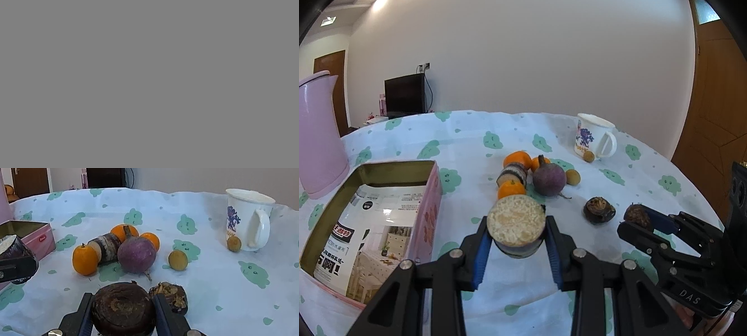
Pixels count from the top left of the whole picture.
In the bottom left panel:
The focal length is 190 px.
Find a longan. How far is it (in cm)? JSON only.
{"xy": [177, 259], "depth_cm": 24.7}
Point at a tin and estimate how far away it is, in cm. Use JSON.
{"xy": [42, 238], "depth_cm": 29.8}
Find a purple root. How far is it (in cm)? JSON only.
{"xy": [136, 255], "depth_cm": 23.1}
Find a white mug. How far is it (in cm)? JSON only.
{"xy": [248, 219], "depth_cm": 26.1}
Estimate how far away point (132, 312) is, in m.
0.100
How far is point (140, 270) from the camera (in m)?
0.239
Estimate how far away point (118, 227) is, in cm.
29.6
